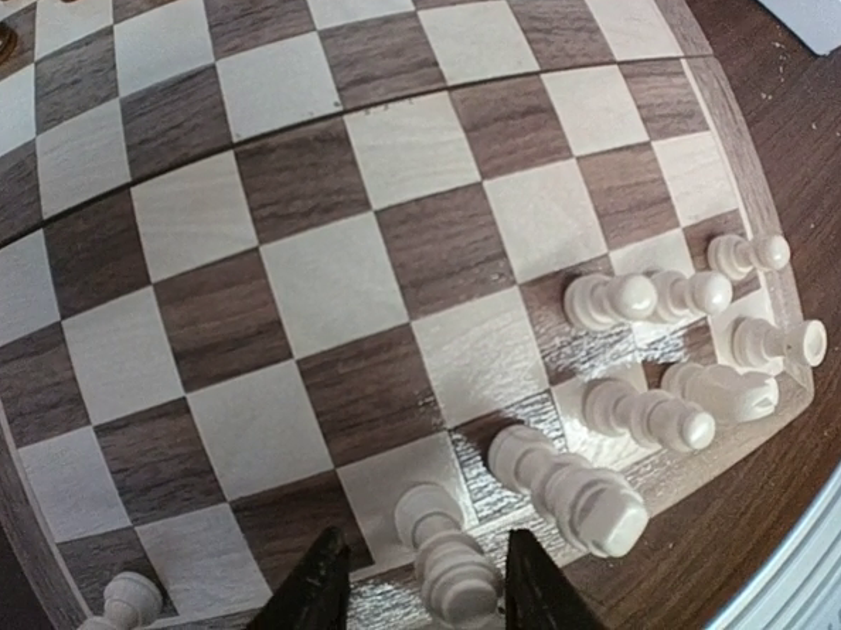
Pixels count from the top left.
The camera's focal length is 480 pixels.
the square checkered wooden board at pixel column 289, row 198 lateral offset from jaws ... Left: 3.6 cm.
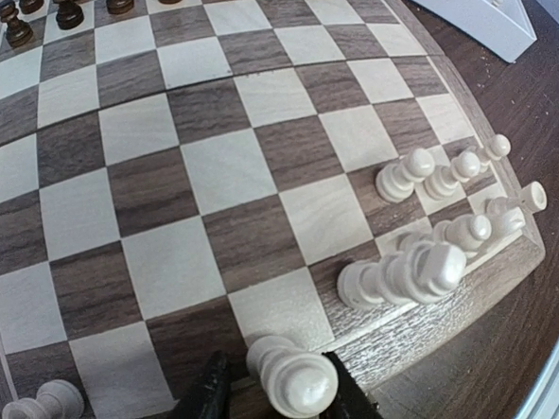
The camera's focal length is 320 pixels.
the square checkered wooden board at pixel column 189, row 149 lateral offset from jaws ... Left: 3.4 cm.
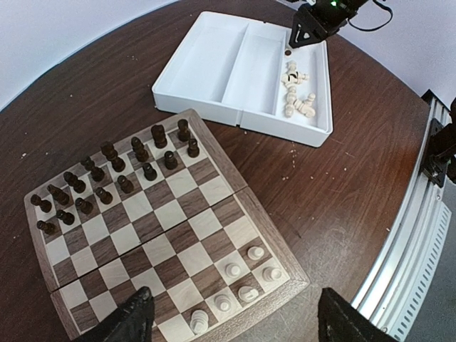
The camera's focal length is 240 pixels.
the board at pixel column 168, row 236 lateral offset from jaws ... Left: 7.7 cm.
